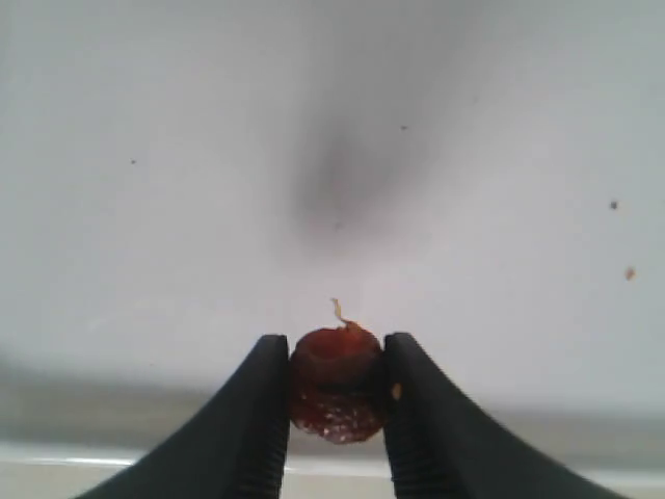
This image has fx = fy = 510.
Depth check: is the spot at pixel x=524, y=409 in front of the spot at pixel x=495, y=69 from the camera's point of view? no
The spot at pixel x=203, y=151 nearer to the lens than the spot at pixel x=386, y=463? yes
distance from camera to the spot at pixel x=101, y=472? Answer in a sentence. The spot at pixel x=101, y=472 has a depth from the camera of 15.0 centimeters.
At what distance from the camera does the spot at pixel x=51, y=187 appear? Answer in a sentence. The camera is separated from the spot at pixel x=51, y=187 by 13.1 centimeters.
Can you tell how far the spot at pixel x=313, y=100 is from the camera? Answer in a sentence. Measured from the camera, the spot at pixel x=313, y=100 is 13.5 centimeters away.
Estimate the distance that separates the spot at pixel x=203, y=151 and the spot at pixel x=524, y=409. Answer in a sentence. The distance separating the spot at pixel x=203, y=151 and the spot at pixel x=524, y=409 is roughly 12.6 centimeters.
